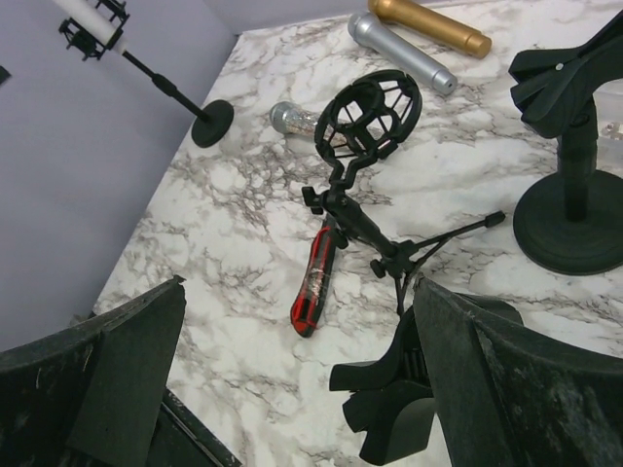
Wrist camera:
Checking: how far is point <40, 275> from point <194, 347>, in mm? About 392 millimeters
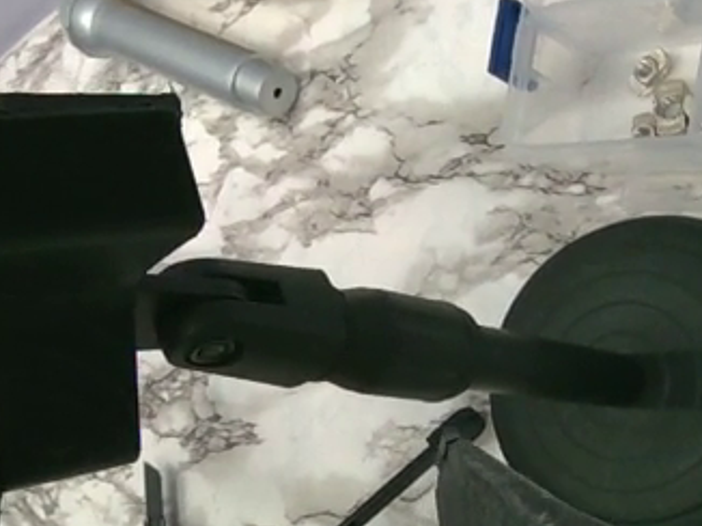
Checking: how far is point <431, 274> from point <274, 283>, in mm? About 201 millimeters
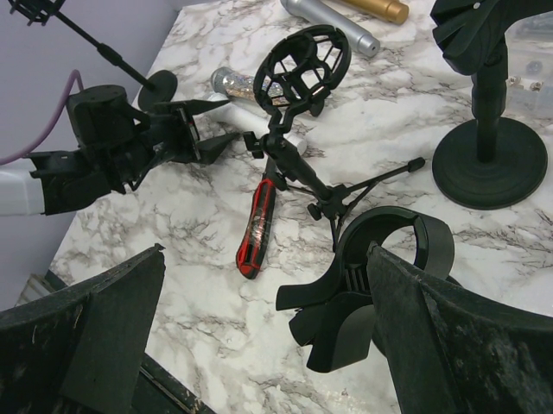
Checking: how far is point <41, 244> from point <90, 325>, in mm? About 839 millimeters
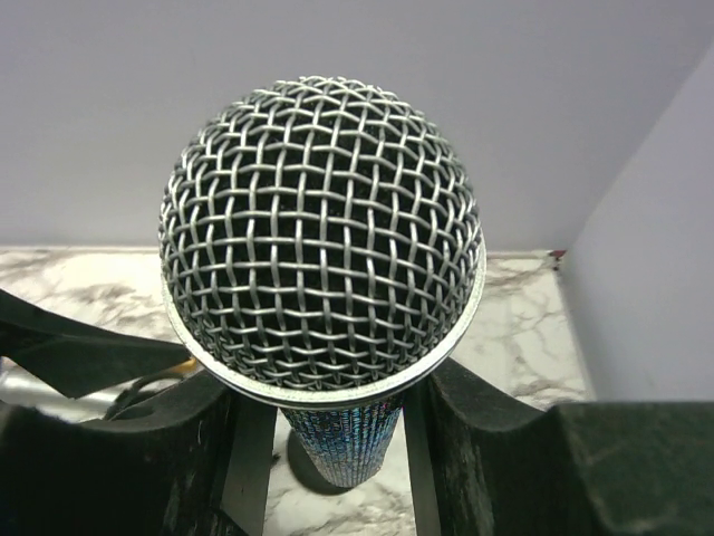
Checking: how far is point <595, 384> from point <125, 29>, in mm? About 717 millimeters
